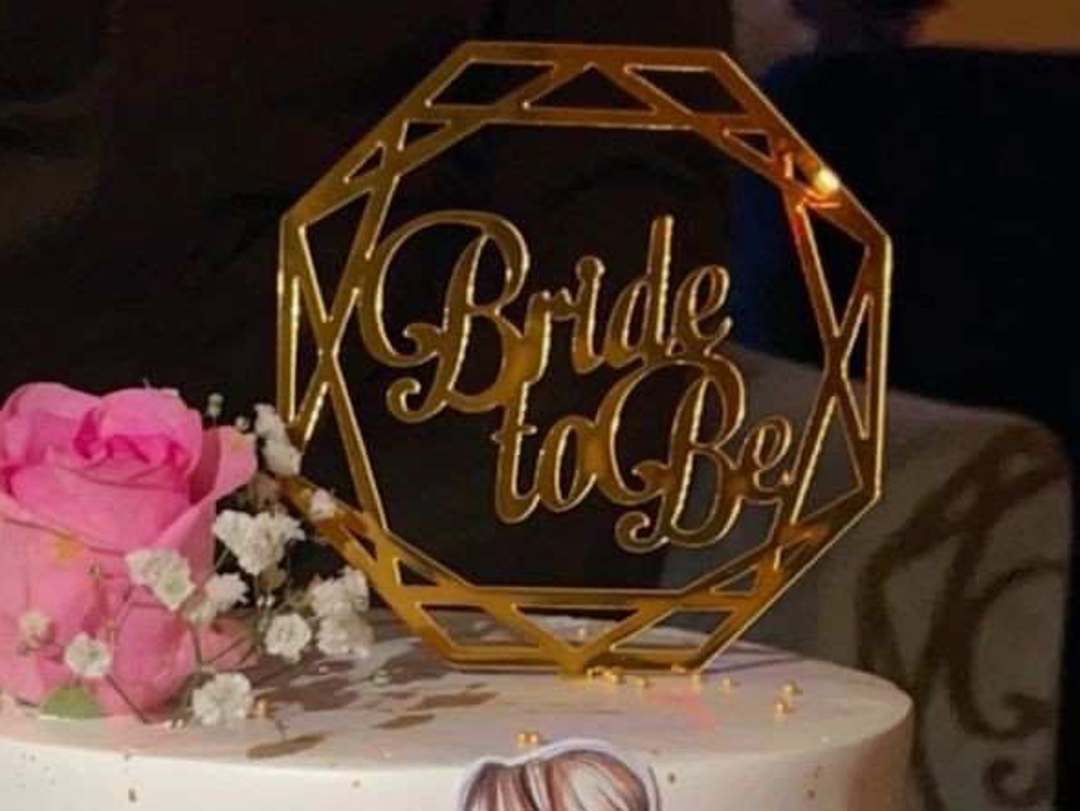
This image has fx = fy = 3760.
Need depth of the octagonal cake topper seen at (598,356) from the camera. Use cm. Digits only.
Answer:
67.7
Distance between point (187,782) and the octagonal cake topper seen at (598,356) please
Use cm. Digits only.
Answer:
11.5
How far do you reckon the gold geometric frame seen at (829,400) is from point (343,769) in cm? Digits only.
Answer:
12.9
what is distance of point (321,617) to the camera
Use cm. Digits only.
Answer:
66.4
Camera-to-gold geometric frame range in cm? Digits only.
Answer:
69.3
